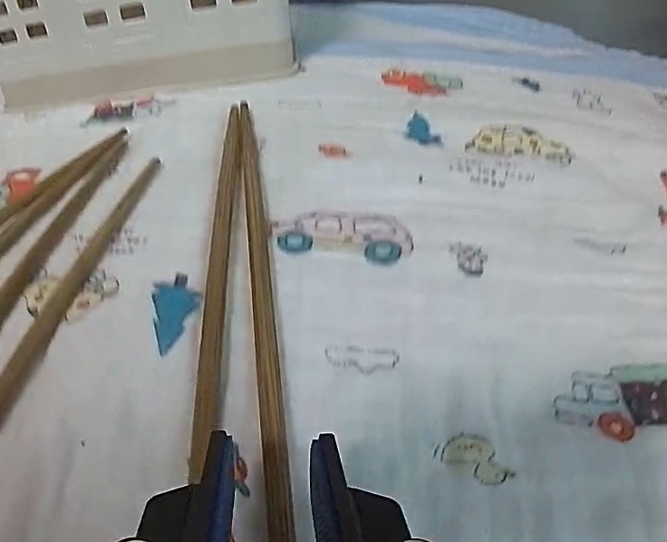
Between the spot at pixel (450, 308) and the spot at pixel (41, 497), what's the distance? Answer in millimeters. About 141 mm, straight-line.
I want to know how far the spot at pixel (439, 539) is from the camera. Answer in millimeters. It's 128 mm away.
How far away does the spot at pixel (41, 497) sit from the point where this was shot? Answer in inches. The camera is 5.2 in from the spot at pixel (41, 497).
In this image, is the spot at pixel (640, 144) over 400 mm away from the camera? No.
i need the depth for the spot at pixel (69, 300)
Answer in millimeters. It's about 184 mm away.
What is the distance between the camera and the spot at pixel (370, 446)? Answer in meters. Looks like 0.148 m.
